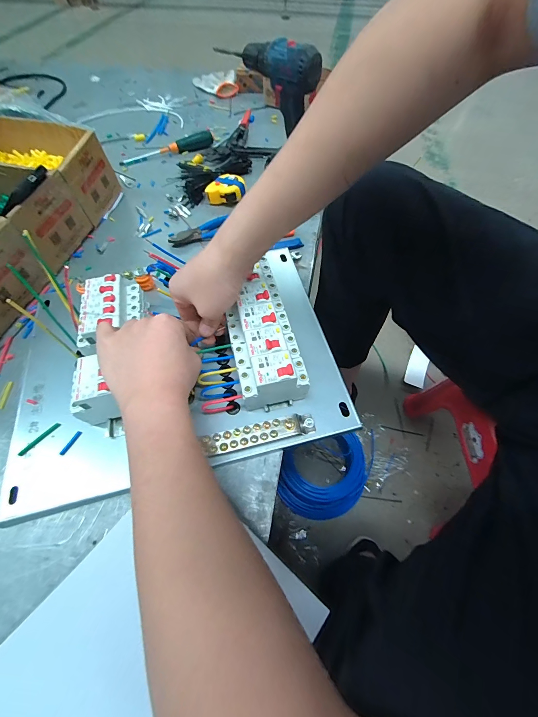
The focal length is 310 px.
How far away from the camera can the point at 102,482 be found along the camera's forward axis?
34.9cm

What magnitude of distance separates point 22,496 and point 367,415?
2.411 ft

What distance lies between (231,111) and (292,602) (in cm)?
112.4

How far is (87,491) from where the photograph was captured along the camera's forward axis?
0.345 metres

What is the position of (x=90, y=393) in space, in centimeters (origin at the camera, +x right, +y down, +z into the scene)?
(-18.6, 3.6, 32.5)

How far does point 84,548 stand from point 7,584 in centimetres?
7.6

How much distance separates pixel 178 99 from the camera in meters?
0.915

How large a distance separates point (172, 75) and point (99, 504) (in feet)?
4.240

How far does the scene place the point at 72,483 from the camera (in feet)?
1.147

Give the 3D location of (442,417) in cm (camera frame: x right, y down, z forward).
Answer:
(47.6, 16.1, 84.1)

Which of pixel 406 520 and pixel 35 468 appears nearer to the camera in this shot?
pixel 35 468

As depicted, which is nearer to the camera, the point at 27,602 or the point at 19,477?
the point at 27,602

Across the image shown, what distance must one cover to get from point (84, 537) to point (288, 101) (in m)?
0.744

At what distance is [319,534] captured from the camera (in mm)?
698

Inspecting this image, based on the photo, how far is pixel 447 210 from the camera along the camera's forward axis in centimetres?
38.8

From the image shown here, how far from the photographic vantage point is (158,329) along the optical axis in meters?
0.318

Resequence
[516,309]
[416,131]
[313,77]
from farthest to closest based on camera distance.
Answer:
[313,77] > [516,309] > [416,131]

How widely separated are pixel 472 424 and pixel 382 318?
269 mm

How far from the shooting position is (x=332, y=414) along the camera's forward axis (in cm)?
37.7

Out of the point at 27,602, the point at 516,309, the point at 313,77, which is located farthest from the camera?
the point at 313,77

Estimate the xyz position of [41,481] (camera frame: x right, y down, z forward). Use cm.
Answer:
(-25.4, 13.6, 35.1)

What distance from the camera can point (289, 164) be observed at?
26.4 centimetres

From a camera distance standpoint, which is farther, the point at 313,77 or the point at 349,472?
the point at 349,472
